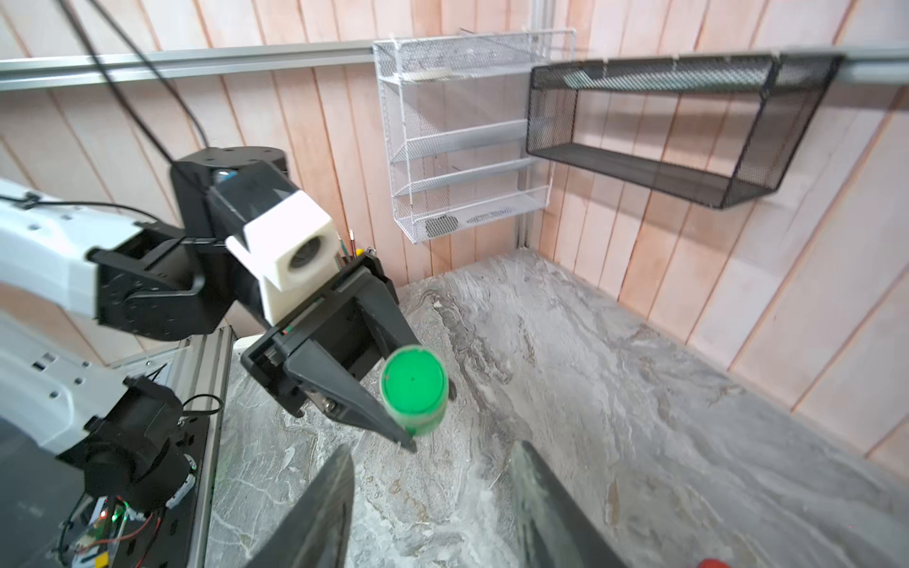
Figure out the distance from the fingertips to the round green lid located at x=414, y=379. In inches, please.
~2.2in

